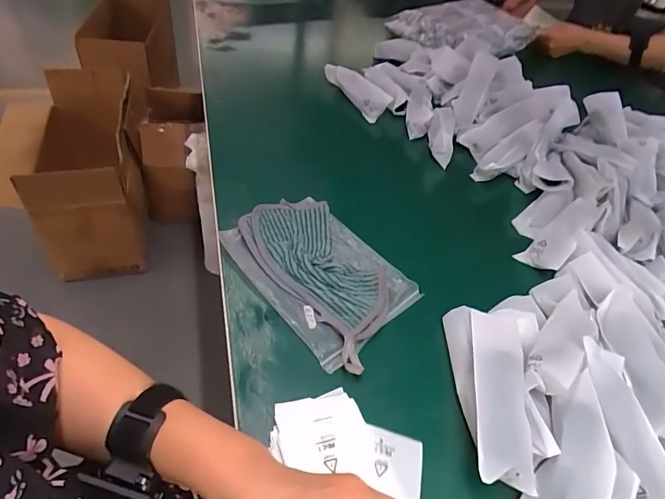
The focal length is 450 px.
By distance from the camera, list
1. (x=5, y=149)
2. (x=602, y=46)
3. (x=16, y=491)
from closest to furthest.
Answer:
(x=16, y=491)
(x=602, y=46)
(x=5, y=149)

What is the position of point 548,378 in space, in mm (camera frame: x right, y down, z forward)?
(189, 113, 388)

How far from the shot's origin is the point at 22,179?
1097 millimetres

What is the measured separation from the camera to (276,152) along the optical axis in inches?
42.28

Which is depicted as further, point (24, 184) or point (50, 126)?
point (50, 126)

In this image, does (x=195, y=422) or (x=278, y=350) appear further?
(x=278, y=350)

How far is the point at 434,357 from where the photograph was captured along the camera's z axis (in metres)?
0.45

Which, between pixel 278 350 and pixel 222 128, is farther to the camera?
pixel 222 128

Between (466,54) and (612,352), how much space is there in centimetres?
57.7

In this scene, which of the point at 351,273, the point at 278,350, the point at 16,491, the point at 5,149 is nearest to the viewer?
the point at 16,491

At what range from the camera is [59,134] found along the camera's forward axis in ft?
4.96

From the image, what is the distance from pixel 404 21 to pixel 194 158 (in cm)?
59.0

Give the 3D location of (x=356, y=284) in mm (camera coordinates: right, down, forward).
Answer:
(27, 40, 499)

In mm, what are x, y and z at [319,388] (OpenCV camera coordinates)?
(-12, 129, 415)

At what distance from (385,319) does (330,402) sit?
0.12 m

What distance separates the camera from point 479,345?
16.68 inches

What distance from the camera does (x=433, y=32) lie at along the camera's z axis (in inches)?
35.70

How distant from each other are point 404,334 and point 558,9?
1.18 meters

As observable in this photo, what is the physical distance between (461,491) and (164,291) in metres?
1.39

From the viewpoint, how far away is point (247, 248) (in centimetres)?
51.8

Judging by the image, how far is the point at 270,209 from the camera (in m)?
0.56

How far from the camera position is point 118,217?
48.33 inches

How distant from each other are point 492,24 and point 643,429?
0.81 metres
